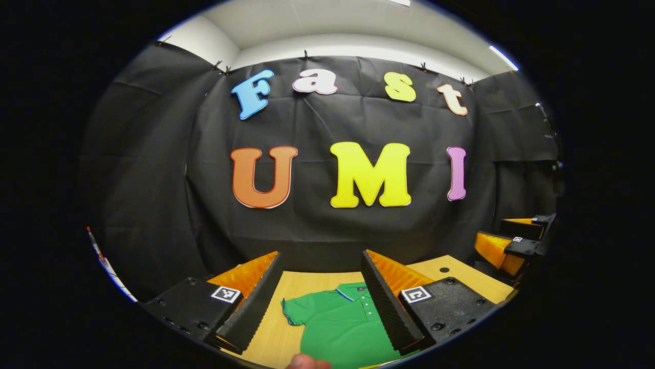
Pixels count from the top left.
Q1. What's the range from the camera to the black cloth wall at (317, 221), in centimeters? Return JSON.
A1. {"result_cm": 29.8}

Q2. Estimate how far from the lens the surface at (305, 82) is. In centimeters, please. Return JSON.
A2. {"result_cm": 32.1}

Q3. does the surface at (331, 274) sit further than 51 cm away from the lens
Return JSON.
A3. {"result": false}

